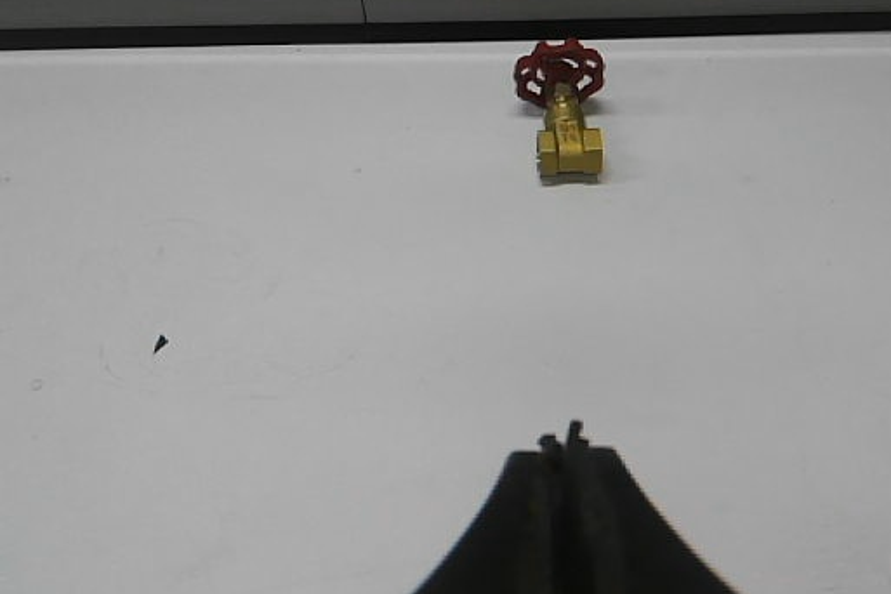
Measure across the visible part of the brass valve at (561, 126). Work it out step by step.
Physical span ≈ 7.3 cm
Opposite edges: (558, 44), (563, 173)
Span in pixels = √((563 − 558)² + (173 − 44)²) = 129 px
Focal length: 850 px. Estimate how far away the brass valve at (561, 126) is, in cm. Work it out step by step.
Depth = focal length × physical span ÷ span in pixels = 850 × 7.3 ÷ 129 = 48.1 cm
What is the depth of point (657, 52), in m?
0.55
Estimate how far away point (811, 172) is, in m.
0.48
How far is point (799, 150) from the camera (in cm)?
48.9
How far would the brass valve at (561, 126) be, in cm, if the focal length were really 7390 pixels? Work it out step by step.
Depth = focal length × physical span ÷ span in pixels = 7390 × 7.3 ÷ 129 = 418.2 cm
